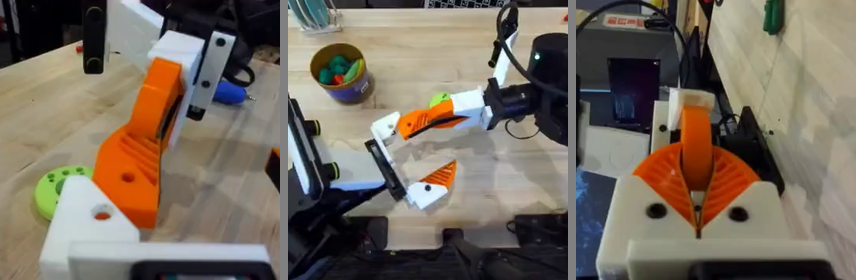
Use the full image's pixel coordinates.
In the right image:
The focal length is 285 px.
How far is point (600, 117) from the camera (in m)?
3.447
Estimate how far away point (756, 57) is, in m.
0.528
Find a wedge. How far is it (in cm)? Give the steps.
Position in the image: (696, 148)
Endpoints: (682, 148), (713, 148)
Span in the image = 713 - 682 = 31 px
Actual span ~ 2.0 cm
Distance = focal length * actual span / span in the image = 285 * 2.0 / 31 = 18.4 cm
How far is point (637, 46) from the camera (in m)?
3.466
